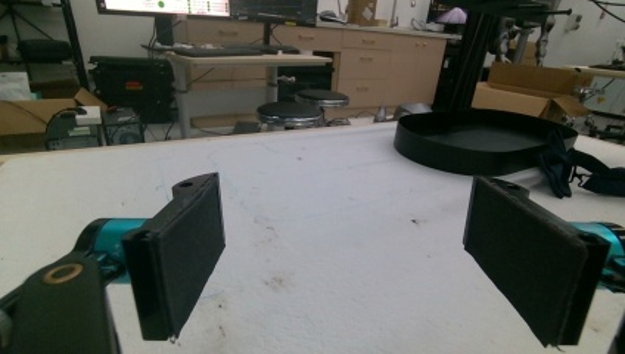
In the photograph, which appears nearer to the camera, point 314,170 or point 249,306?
point 249,306

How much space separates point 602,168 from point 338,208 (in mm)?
307

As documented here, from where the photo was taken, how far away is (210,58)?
124.9 centimetres

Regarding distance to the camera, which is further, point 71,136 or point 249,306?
point 71,136

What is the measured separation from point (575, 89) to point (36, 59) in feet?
11.09

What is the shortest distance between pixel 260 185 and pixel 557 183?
1.040 feet

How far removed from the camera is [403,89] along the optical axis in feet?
8.90

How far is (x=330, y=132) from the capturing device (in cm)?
50.6

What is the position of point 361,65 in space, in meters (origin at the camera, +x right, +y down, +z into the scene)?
(0.375, -0.851, 2.438)

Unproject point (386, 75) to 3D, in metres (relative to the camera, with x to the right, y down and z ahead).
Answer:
(0.600, -0.820, 2.585)

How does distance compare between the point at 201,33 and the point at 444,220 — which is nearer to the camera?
the point at 444,220

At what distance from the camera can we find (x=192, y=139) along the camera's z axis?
0.44 m

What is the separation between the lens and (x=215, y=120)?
199.6 cm

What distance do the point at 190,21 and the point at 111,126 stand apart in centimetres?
82.0

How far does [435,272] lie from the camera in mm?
216

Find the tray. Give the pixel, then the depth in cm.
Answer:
(478, 139), 51.4 cm

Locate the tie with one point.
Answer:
[563,167]

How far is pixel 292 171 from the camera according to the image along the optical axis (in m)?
0.36

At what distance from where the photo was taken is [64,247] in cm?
21.2
